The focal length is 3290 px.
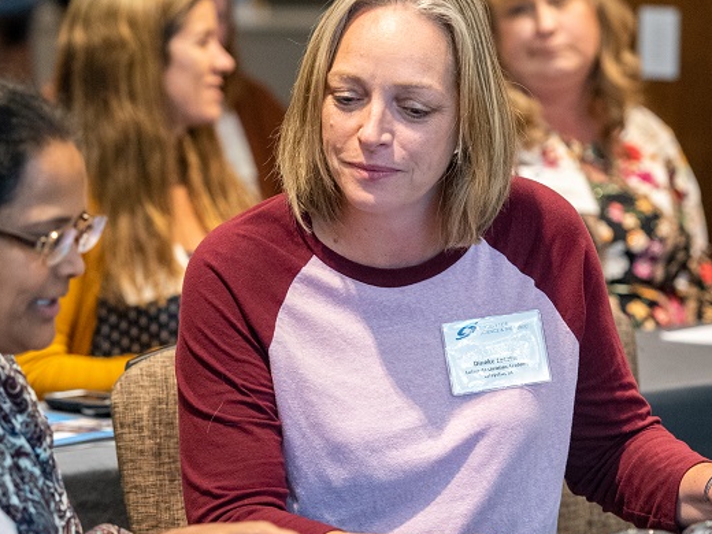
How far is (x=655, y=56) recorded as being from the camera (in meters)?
10.3

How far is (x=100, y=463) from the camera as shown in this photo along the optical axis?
526cm

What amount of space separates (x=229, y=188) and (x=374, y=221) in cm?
348

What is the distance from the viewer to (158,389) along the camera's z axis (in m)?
4.45

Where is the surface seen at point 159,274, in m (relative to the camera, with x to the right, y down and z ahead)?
(-0.41, 0.02, 6.94)

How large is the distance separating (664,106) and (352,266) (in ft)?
20.7

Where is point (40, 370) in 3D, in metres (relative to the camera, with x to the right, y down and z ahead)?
(-0.62, 0.20, 6.45)

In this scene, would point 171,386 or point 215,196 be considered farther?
point 215,196

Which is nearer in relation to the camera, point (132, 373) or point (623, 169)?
point (132, 373)

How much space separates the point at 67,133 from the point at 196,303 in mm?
649

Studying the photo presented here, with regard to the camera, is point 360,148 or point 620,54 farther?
point 620,54

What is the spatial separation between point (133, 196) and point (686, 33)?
10.8 ft

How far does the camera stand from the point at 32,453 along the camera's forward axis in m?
3.61

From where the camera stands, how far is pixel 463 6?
4.10 meters

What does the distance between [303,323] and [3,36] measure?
7764 mm

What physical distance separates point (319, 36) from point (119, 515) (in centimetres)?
144

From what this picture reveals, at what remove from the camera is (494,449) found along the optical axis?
4.03 m

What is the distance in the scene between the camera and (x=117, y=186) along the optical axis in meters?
7.19

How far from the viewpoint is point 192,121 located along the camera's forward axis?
25.0 feet

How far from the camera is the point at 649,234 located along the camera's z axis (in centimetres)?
787

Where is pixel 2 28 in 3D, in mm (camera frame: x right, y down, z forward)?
(-1247, -842, 11595)
